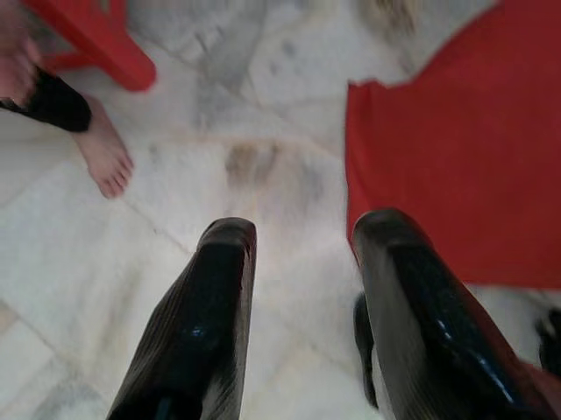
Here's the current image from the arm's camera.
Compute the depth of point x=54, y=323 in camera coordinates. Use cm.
71.1
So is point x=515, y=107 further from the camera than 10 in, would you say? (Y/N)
Y.
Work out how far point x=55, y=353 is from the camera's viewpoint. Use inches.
27.6
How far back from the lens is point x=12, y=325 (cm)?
72.1
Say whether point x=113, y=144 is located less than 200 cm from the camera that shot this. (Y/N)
Y.
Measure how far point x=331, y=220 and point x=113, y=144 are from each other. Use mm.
469
